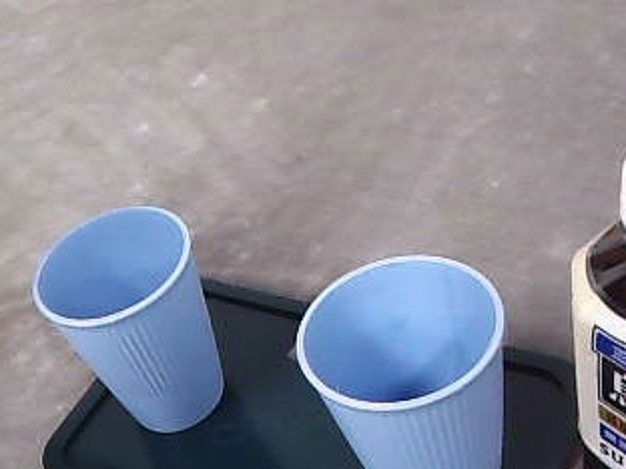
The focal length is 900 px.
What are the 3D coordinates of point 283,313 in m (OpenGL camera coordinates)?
(-0.017, -0.047, -0.534)

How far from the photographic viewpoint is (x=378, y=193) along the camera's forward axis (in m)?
0.599

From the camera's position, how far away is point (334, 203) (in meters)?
0.602

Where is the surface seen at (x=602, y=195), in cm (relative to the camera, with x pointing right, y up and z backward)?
(16.7, 2.2, -54.9)

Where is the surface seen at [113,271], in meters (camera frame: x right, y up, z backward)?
(-0.107, -0.019, -0.478)

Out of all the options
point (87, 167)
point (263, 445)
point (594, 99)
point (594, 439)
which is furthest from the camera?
point (87, 167)

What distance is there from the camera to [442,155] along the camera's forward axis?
0.610 meters

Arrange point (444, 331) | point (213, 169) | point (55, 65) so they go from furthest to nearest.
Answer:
point (55, 65) > point (213, 169) > point (444, 331)

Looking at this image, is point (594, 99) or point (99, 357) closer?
point (99, 357)

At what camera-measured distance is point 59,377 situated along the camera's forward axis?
54.1cm

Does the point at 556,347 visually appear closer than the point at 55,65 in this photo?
Yes

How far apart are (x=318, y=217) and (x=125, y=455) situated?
0.204 m

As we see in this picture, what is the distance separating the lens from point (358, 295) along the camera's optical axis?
399 millimetres

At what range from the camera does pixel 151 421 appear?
48.1 centimetres

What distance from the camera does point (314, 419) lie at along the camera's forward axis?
1.549ft

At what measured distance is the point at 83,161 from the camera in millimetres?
713

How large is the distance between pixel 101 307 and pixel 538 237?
252 mm

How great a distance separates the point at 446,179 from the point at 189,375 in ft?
0.737

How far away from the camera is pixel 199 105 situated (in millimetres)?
729

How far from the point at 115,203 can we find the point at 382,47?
239 mm

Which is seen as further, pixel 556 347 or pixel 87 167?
pixel 87 167

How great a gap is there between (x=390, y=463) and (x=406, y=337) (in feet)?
0.215

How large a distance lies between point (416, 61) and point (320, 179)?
13.6cm
